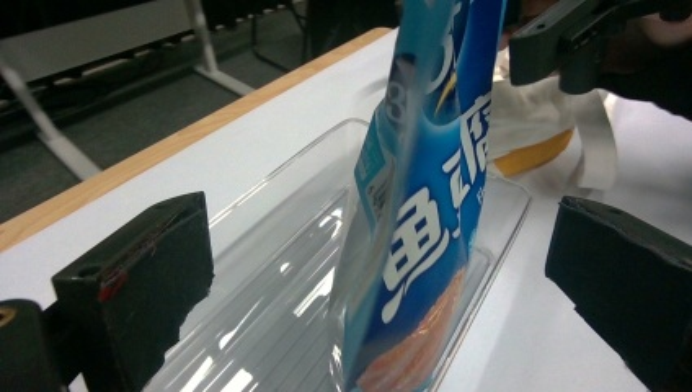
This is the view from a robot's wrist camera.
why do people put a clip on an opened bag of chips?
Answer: it keeps air and moisture out so the chips stay crisp.
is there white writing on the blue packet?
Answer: yes, there is
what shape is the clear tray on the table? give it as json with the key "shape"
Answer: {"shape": "rectangular"}
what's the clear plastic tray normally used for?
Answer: holding or organizing small items
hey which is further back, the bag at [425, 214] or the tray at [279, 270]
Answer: The tray
